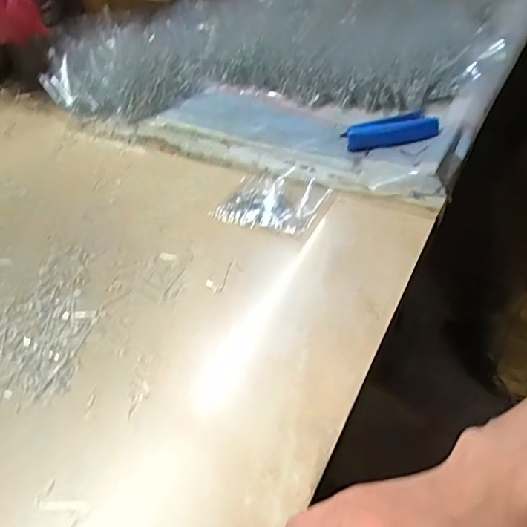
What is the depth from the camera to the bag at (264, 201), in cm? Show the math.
Edge pixels: (211, 216), (331, 190)
Actual size across the line of sight ≈ 12.3 cm
Size in pixels = √((331 − 211)² + (216 − 190)²) = 123 px
Focal length ≈ 520 px
Distance from the camera = focal length × actual size / size in pixels = 520 × 12.3 / 123 = 52.0 cm
